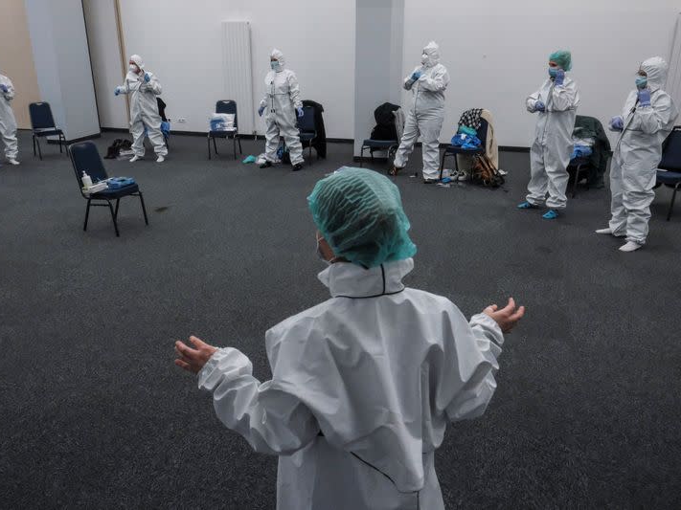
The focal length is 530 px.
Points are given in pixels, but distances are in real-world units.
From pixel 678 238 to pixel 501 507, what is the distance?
141 inches

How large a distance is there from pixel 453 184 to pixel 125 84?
4.49 m

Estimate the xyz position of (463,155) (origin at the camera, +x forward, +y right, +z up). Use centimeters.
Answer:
(632, 144, 117)

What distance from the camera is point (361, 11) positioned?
6527mm

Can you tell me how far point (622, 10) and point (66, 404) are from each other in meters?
7.51

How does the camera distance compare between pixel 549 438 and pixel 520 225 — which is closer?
pixel 549 438

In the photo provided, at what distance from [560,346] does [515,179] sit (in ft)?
13.0

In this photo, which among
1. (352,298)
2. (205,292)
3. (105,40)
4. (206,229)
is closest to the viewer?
(352,298)

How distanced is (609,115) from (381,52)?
10.5 feet

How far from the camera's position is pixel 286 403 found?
920 mm

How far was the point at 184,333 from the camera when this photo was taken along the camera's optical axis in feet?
9.63

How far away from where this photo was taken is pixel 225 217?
496 centimetres

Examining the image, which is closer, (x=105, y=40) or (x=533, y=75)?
(x=533, y=75)

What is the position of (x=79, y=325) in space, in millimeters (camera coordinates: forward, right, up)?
(3004, -1487, -403)

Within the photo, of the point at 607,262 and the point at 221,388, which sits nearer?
the point at 221,388

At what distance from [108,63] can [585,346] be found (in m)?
8.65

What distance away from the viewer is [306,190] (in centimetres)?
586

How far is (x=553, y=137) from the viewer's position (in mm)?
4798

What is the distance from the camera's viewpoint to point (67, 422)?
87.4 inches

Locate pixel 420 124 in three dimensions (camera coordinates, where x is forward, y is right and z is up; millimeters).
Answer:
(6265, 939, 1522)

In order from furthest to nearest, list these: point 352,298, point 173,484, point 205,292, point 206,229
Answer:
1. point 206,229
2. point 205,292
3. point 173,484
4. point 352,298

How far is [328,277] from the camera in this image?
102 cm

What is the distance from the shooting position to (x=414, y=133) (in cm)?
639
